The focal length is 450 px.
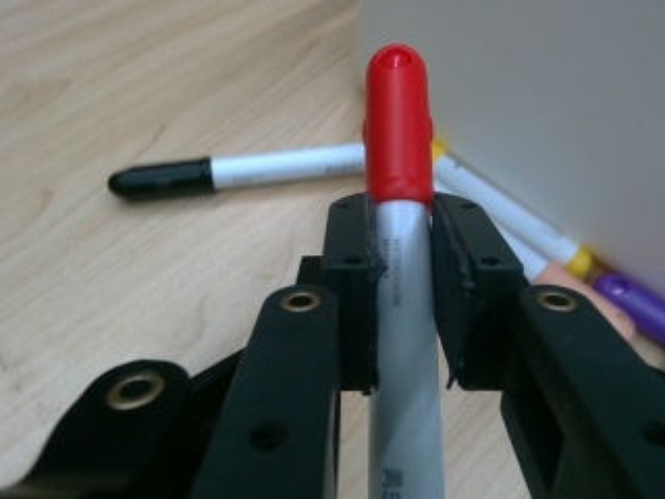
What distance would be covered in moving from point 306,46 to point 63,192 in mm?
162

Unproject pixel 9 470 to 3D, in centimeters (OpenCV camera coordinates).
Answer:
(-11.2, 7.8, 16.8)

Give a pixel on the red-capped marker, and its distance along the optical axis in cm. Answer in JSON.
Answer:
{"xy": [397, 134], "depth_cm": 12.0}

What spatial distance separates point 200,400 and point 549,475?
0.174ft

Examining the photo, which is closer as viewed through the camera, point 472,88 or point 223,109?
point 472,88

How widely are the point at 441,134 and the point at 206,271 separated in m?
0.131

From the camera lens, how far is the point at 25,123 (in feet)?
0.814

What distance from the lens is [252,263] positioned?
21.1 centimetres

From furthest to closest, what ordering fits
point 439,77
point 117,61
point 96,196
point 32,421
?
point 117,61 > point 96,196 > point 439,77 > point 32,421

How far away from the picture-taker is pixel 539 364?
6.6 centimetres

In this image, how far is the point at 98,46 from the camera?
11.04 inches

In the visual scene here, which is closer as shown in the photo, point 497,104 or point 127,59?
point 497,104

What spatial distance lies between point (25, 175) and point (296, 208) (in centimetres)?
13.1

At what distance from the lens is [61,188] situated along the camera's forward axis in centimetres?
22.8

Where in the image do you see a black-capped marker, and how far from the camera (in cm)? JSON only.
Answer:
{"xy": [235, 169], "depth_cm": 21.8}

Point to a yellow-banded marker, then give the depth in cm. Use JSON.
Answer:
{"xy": [514, 213], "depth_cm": 21.1}

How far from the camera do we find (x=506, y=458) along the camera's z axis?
0.559 feet

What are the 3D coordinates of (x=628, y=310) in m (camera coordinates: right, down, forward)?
(0.132, 0.027, 0.188)

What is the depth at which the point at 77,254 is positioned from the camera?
0.210 meters

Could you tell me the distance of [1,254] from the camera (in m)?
0.209
